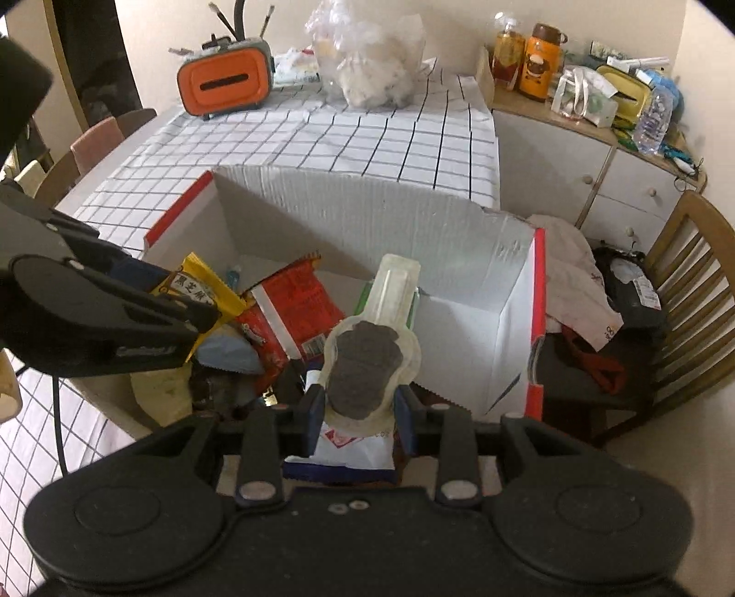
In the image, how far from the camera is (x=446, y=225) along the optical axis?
242 mm

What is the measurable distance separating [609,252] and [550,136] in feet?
1.12

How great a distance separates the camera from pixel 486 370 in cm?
26.5

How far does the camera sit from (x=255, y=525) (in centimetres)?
4.8

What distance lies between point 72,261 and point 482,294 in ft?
0.94

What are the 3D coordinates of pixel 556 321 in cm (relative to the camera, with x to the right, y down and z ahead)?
(39.3, 1.7, 60.8)

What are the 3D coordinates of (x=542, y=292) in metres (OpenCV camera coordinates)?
(0.104, -0.012, 0.177)

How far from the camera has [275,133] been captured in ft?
1.69

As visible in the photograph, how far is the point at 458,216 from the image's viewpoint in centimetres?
23.1

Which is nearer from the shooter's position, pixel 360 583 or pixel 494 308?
pixel 360 583

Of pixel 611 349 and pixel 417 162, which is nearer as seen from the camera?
pixel 417 162

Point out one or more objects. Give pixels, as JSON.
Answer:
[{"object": "clear-wrapped dark ice-cream bar", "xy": [362, 367]}]

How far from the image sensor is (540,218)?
2.289 feet

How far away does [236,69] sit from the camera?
0.51 meters

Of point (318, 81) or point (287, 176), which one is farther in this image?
point (318, 81)

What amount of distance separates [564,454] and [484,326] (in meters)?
0.23

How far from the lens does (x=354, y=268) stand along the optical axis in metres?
0.31

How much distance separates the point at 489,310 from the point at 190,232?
0.888 feet
